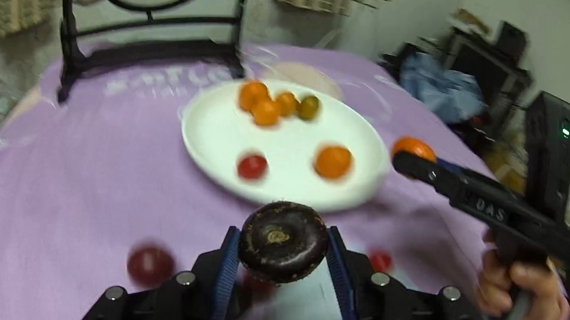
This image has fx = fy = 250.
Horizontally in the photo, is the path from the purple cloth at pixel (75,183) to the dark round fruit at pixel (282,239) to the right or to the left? right
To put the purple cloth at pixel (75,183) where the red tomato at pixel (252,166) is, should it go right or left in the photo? right
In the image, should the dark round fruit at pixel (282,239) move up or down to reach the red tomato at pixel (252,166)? up
